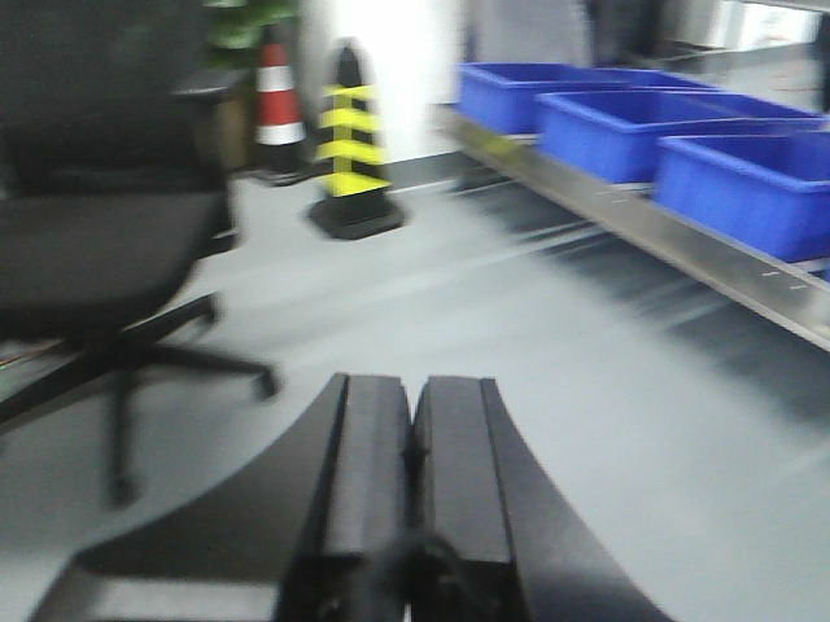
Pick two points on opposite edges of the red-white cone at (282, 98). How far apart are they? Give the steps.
Physical size ≈ 50.5 cm
Edges: (282, 44), (282, 184)
Size in the image = 184 - 44 = 140 px
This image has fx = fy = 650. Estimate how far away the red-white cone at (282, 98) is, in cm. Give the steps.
Depth = focal length * physical size / size in the image = 650 * 50.5 / 140 = 234.5 cm
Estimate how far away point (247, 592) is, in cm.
6.4
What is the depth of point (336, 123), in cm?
204.1
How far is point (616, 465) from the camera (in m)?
1.30
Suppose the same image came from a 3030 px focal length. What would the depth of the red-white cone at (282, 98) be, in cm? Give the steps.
Depth = focal length * physical size / size in the image = 3030 * 50.5 / 140 = 1093.0 cm
